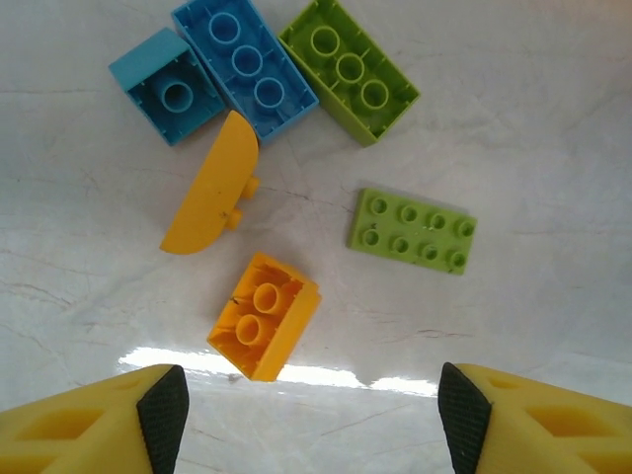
Of the flat green plate at pixel [412, 230] and the spot at pixel [320, 52], nearest the camera position is the spot at pixel [320, 52].
Of the long green brick at pixel [348, 69] and the spot at pixel [563, 123], nearest the camera position is the long green brick at pixel [348, 69].
Of the spot at pixel [43, 443] and the small light blue brick at pixel [166, 86], nearest the camera position is the spot at pixel [43, 443].
The long blue brick at pixel [244, 67] sits 16.9 cm from the camera.
Measured point to point, the flat green plate at pixel [412, 230] and the small orange brick at pixel [265, 316] are 8.5 cm apart.
